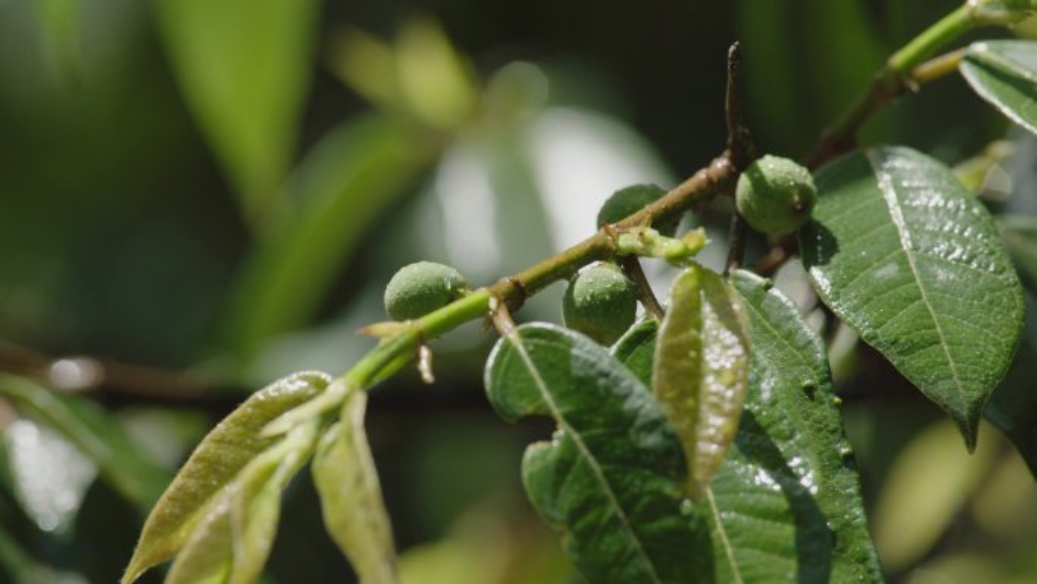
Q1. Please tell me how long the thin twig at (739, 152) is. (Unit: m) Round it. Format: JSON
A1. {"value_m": 0.03}

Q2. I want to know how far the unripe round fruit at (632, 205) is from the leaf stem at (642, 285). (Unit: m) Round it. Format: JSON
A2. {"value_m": 0.02}

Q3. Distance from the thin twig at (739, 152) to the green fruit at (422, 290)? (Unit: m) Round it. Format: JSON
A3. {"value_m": 0.05}

